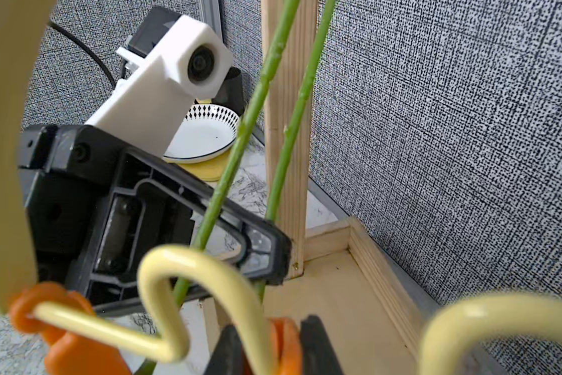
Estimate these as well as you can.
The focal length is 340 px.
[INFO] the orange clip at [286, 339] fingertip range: 2 cm
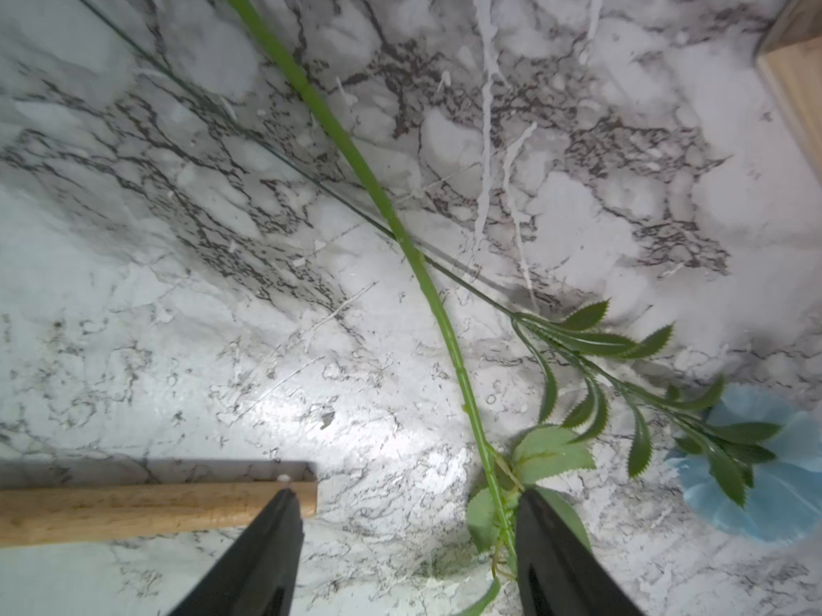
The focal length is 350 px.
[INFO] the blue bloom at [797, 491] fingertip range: 20 cm
